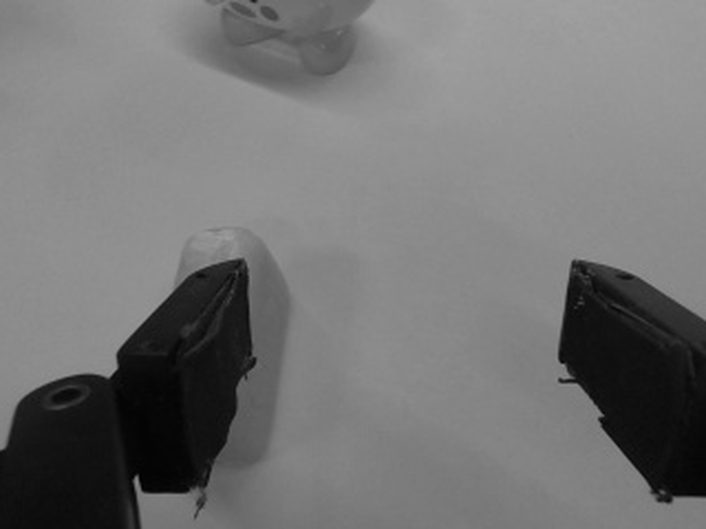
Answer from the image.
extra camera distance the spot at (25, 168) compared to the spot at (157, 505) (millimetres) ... 87
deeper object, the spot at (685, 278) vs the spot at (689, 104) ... spot at (689, 104)
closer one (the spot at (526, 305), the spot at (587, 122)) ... spot at (526, 305)
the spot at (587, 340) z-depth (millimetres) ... 87
